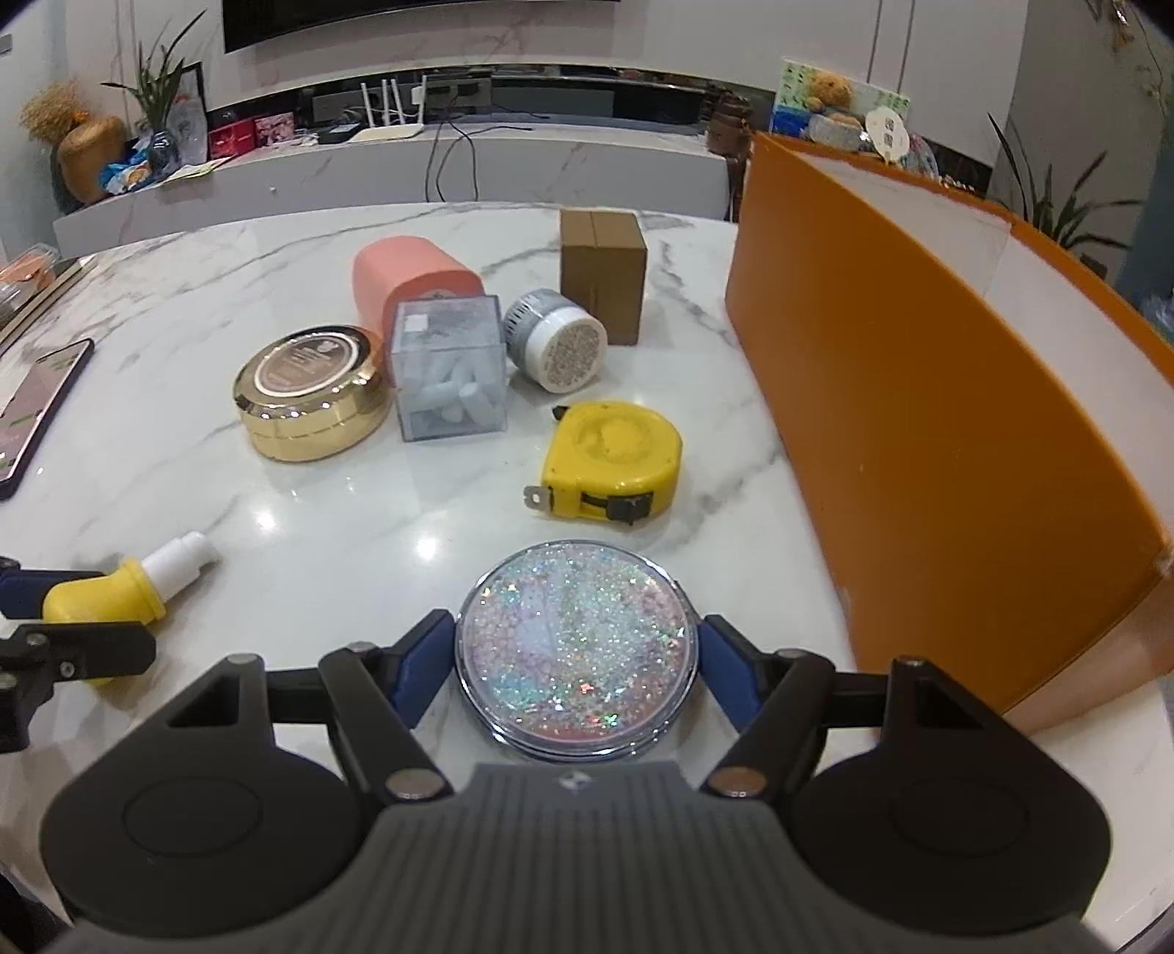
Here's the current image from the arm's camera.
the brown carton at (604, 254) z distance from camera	25 cm
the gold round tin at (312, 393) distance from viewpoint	21 cm
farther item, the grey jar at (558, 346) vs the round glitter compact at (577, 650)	The grey jar
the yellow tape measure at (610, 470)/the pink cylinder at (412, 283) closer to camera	The yellow tape measure
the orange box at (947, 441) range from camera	12 cm
